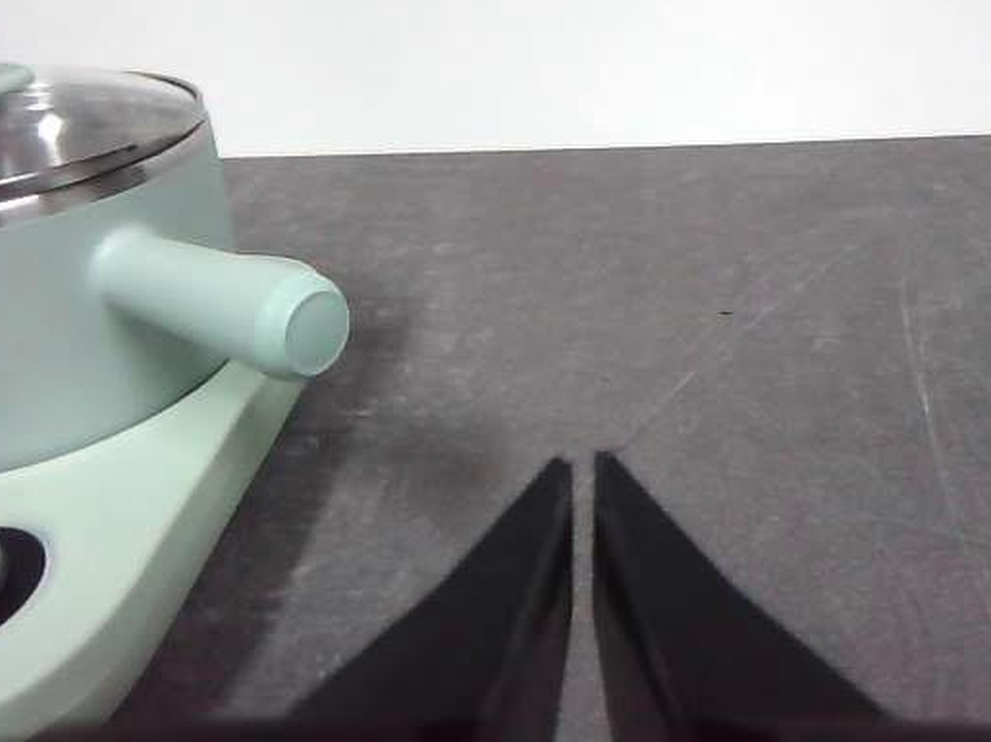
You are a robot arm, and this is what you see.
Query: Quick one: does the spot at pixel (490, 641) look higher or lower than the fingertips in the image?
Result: Lower
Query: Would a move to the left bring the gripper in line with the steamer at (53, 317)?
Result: Yes
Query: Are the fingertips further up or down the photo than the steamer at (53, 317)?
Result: Down
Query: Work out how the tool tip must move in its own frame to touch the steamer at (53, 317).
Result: Left by 163 mm / down by 37 mm / forward by 143 mm
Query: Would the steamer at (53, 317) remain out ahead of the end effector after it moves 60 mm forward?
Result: Yes
